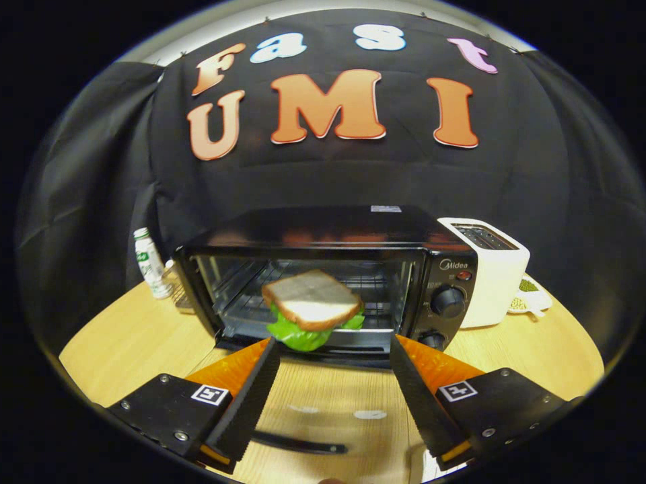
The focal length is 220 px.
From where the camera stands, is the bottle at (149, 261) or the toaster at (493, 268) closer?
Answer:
toaster
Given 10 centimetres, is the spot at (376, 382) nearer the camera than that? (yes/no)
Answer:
no
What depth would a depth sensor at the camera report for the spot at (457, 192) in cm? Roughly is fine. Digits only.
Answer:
55
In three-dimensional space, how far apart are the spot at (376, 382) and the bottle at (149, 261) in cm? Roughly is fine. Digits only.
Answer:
49
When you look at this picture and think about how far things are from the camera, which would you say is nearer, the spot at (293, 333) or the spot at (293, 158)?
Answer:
spot at (293, 333)
